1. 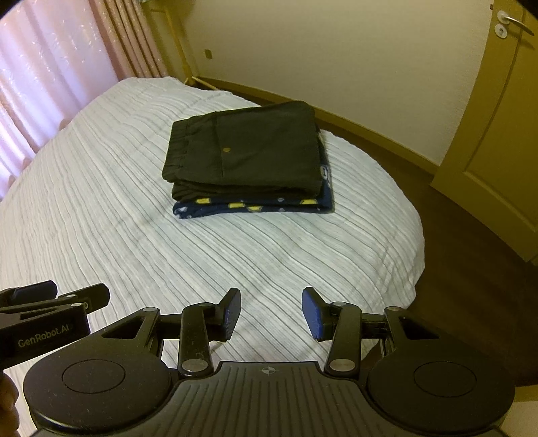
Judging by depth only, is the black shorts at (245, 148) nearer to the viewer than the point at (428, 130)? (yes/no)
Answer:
Yes.
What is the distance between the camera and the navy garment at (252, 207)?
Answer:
Depth: 18.2 inches.
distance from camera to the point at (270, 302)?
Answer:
Depth: 15.2 inches.
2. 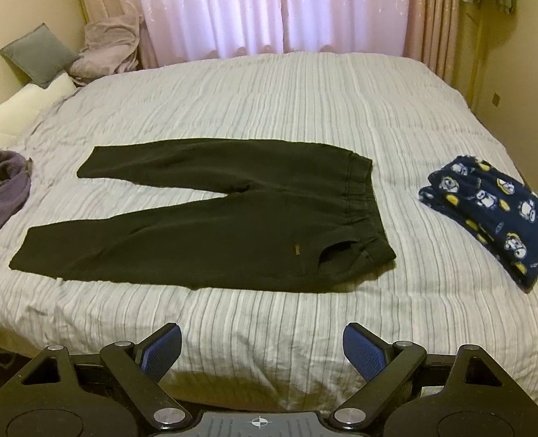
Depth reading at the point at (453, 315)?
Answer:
That's 16.7 inches.
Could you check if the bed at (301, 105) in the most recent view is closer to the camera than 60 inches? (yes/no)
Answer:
Yes.
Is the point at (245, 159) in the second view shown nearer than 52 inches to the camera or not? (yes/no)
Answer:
Yes.
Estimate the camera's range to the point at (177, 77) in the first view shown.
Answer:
Roughly 65.6 inches from the viewpoint.
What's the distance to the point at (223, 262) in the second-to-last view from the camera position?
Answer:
Looks like 16.8 inches.
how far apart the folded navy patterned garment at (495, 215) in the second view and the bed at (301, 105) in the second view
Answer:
It comes to 26.9 inches.
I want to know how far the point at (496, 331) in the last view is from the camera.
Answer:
Its depth is about 15.4 inches.
